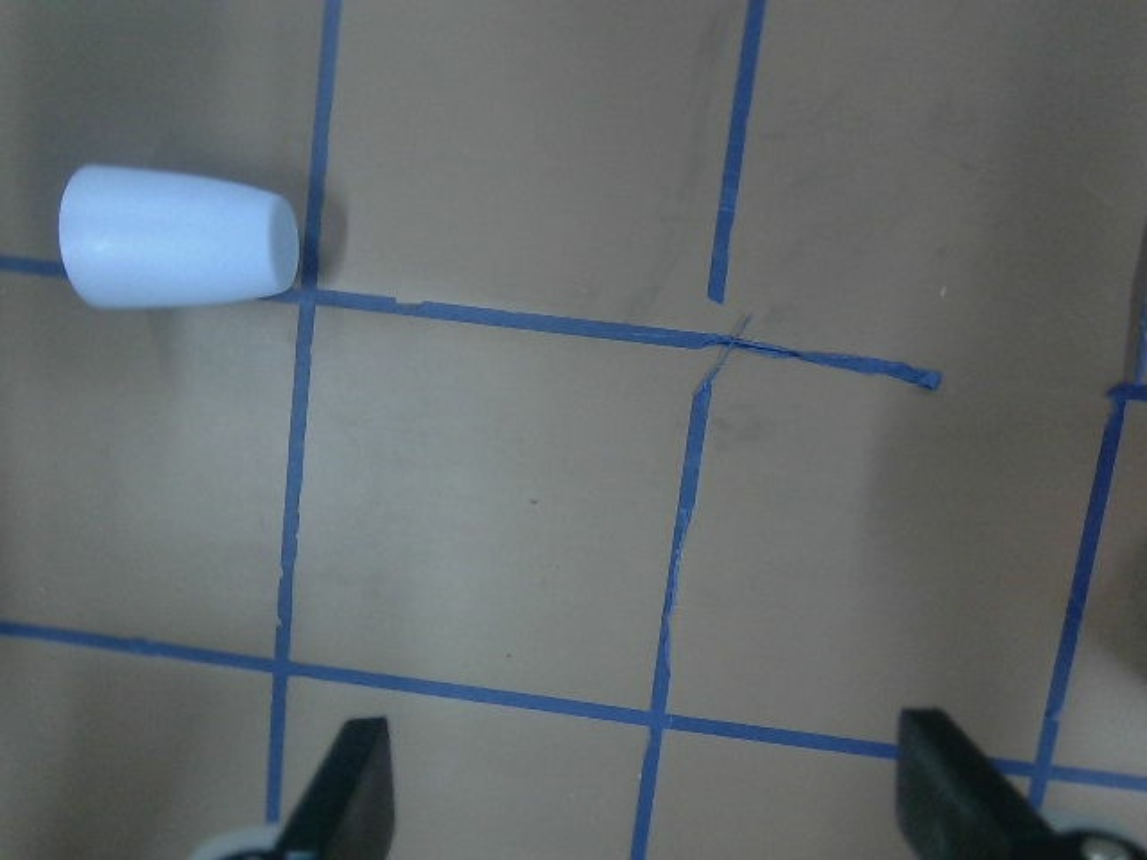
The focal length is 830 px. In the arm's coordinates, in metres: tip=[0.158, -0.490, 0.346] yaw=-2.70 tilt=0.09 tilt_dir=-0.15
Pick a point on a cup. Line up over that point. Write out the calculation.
Cup: at (149, 237)
Spot straight below the gripper: (640, 487)
Error right in the image ≈ -0.259 m
Error up in the image ≈ 0.147 m
Image right, in the arm's axes = (cos(yaw), sin(yaw)) = (cos(-2.70), sin(-2.70)) = (-0.904, -0.427)
Image up, in the arm's axes = (-sin(yaw), cos(yaw)) = (0.427, -0.904)
Move = error right × image right + error up × image up = -0.259 × (-0.904, -0.427) + 0.147 × (0.427, -0.904) = (0.297, -0.022) m
New position = tip + move = (0.158, -0.490) + (0.297, -0.022) = (0.455, -0.512) m
Distance to move = √(0.297² + (-0.022)²) = 0.298 m
Lined up to begin with (within 0.02 m)? 0.298 ≥ 0.02, so no
